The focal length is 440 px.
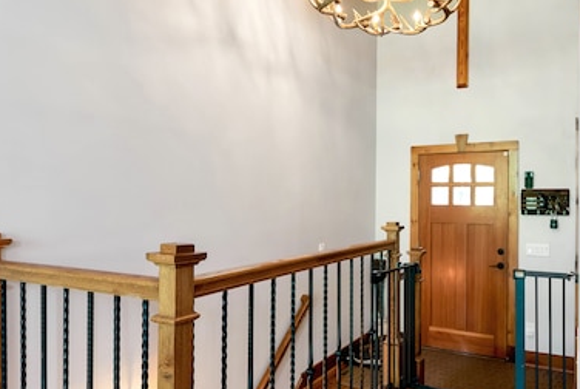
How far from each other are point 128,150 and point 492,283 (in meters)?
3.61

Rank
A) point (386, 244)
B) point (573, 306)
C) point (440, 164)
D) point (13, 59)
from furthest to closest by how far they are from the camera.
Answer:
point (440, 164), point (573, 306), point (386, 244), point (13, 59)

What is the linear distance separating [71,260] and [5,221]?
13.2 inches

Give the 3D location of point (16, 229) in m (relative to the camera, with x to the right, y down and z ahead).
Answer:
(-1.15, 0.15, 2.16)

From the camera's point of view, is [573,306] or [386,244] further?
[573,306]

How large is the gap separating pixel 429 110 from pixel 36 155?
12.4ft

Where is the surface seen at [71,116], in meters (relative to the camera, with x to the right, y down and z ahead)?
(-1.02, -0.38, 2.36)

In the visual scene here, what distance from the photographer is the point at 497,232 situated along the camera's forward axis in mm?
4302

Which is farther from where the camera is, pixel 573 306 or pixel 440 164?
pixel 440 164

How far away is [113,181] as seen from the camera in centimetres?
254

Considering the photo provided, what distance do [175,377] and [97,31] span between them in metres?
1.81

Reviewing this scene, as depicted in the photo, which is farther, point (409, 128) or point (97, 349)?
point (409, 128)

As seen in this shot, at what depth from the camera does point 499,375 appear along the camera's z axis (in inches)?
153

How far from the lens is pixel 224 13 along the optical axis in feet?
10.5

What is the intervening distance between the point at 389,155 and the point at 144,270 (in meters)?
3.22

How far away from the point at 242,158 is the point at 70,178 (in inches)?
49.9

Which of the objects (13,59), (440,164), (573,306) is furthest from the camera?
(440,164)

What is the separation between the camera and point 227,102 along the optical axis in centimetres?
325

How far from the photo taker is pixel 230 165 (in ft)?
10.8

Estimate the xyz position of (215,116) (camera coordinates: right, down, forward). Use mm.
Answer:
(-479, -532, 3158)

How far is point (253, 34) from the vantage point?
3.45m

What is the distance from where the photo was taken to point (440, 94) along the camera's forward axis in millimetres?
4719

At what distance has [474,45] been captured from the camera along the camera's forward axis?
4.49 metres
